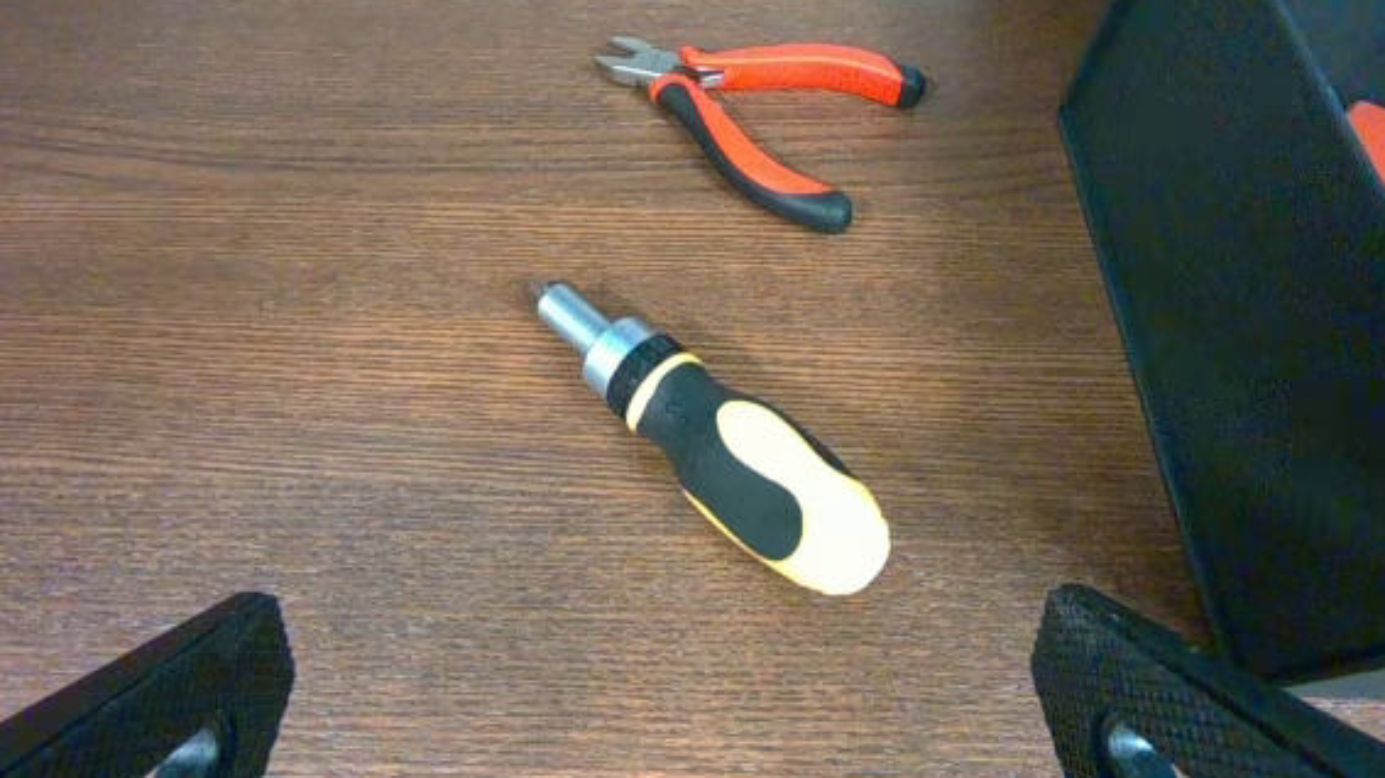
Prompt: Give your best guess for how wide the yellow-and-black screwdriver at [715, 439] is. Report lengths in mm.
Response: 24 mm

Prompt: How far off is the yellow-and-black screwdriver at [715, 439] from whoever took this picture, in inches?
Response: 7.1 in

